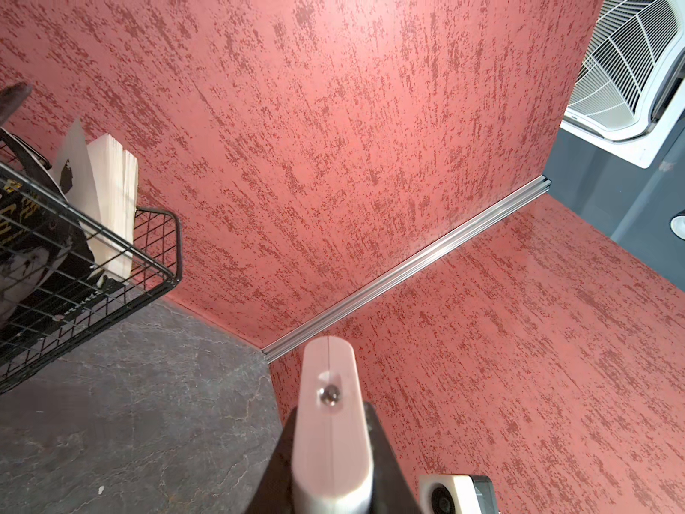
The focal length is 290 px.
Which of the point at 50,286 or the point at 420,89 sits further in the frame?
the point at 420,89

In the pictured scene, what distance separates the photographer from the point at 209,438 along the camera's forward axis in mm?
469

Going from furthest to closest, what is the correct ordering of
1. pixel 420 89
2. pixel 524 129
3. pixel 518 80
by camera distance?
1. pixel 524 129
2. pixel 518 80
3. pixel 420 89

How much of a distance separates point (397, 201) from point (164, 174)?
455 millimetres

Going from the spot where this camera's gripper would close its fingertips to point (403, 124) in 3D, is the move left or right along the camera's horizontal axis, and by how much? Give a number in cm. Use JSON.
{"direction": "right", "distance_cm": 11.2}

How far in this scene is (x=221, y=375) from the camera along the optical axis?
0.583m

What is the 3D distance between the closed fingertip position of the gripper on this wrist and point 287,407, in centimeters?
79.2

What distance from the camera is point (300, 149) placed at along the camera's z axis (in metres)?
0.468

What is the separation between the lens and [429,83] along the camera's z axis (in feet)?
1.580

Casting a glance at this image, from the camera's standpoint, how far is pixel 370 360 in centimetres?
78.5

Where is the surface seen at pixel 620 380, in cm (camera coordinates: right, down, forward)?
(56.4, 23.4, 61.2)

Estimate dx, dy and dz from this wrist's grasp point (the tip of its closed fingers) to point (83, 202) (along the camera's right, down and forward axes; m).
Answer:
(-0.171, -0.085, 0.094)

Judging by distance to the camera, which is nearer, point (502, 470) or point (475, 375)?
point (502, 470)

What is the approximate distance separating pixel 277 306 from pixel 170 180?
412 mm

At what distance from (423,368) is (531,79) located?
0.624 m

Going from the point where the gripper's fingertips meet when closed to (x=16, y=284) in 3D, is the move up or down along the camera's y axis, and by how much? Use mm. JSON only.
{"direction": "up", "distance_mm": 33}

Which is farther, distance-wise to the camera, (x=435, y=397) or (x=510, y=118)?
(x=435, y=397)

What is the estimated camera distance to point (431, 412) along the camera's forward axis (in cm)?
68.4

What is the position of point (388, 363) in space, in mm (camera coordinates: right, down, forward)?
(120, 260, 767)

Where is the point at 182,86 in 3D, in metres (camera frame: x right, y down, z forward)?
(-0.198, -0.196, 0.347)

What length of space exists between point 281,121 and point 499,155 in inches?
21.07

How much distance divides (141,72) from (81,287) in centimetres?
27.8

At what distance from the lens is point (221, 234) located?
52.1 centimetres

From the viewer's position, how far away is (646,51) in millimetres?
1440

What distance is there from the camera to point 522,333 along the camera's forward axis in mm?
706

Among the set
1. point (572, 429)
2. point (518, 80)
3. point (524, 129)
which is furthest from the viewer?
point (524, 129)

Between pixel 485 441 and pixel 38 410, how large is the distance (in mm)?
736
